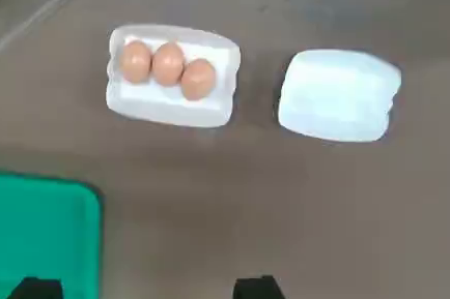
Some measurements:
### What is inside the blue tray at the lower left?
The tray at the lower left is green, not blue, and nothing can be seen in the part that's in view.

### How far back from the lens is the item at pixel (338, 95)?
21.6 inches

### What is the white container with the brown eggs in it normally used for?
Holding and protecting eggs

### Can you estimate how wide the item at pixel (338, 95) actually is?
6.2 inches

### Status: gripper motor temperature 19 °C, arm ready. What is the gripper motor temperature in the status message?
19 °C

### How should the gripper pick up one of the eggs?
Grip it gently and lift it slowly, because the shell can crack easily.

